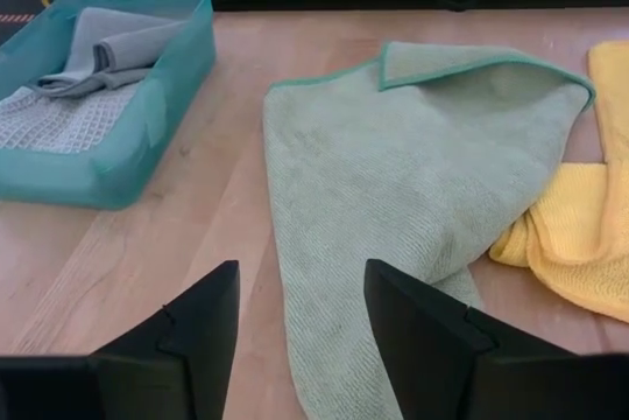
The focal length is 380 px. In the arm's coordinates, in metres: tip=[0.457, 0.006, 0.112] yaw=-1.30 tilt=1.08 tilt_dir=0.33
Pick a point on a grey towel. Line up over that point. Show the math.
Grey towel: at (120, 40)
Where the gripper would land: (313, 392)
Offset right in the image ~ -0.154 m
Offset up in the image ~ 0.294 m
Image right, in the arm's axes = (cos(yaw), sin(yaw)) = (cos(-1.30), sin(-1.30)) = (0.267, -0.964)
Image up, in the arm's axes = (-sin(yaw), cos(yaw)) = (0.964, 0.267)
Move = offset right * image right + offset up * image up = -0.154 * (0.267, -0.964) + 0.294 * (0.964, 0.267) = (0.242, 0.227) m
Goal = tip + move = (0.457, 0.006) + (0.242, 0.227) = (0.699, 0.233) m
Length of the move = sqrt(0.242**2 + 0.227**2) = 0.332 m
Lined up before moving (within 0.02 m)? 0.332 >= 0.02, so no
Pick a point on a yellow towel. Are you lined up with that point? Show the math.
Yellow towel: at (573, 238)
Where the gripper would land: (313, 392)
Offset right in the image ~ 0.152 m
Offset up in the image ~ 0.071 m
Image right, in the arm's axes = (cos(yaw), sin(yaw)) = (cos(-1.30), sin(-1.30)) = (0.267, -0.964)
Image up, in the arm's axes = (-sin(yaw), cos(yaw)) = (0.964, 0.267)
Move = offset right * image right + offset up * image up = 0.152 * (0.267, -0.964) + 0.071 * (0.964, 0.267) = (0.109, -0.128) m
Goal = tip + move = (0.457, 0.006) + (0.109, -0.128) = (0.566, -0.122) m
Length of the move = sqrt(0.109**2 + (-0.128)**2) = 0.168 m
Lined up (within 0.02 m)? 0.168 >= 0.02, so no
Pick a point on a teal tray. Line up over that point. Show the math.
Teal tray: at (97, 179)
Where the gripper would land: (313, 392)
Offset right in the image ~ -0.142 m
Offset up in the image ~ 0.137 m
Image right, in the arm's axes = (cos(yaw), sin(yaw)) = (cos(-1.30), sin(-1.30)) = (0.267, -0.964)
Image up, in the arm's axes = (-sin(yaw), cos(yaw)) = (0.964, 0.267)
Move = offset right * image right + offset up * image up = -0.142 * (0.267, -0.964) + 0.137 * (0.964, 0.267) = (0.094, 0.173) m
Goal = tip + move = (0.457, 0.006) + (0.094, 0.173) = (0.551, 0.179) m
Length of the move = sqrt(0.094**2 + 0.173**2) = 0.197 m
Lined up before moving (within 0.02 m)? 0.197 >= 0.02, so no
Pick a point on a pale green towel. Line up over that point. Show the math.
Pale green towel: at (415, 140)
Where the gripper would land: (313, 392)
Offset right in the image ~ 0.083 m
Offset up in the image ~ 0.153 m
Image right, in the arm's axes = (cos(yaw), sin(yaw)) = (cos(-1.30), sin(-1.30)) = (0.267, -0.964)
Image up, in the arm's axes = (-sin(yaw), cos(yaw)) = (0.964, 0.267)
Move = offset right * image right + offset up * image up = 0.083 * (0.267, -0.964) + 0.153 * (0.964, 0.267) = (0.170, -0.039) m
Goal = tip + move = (0.457, 0.006) + (0.170, -0.039) = (0.627, -0.033) m
Length of the move = sqrt(0.170**2 + (-0.039)**2) = 0.174 m
Lined up before moving (within 0.02 m)? 0.174 >= 0.02, so no
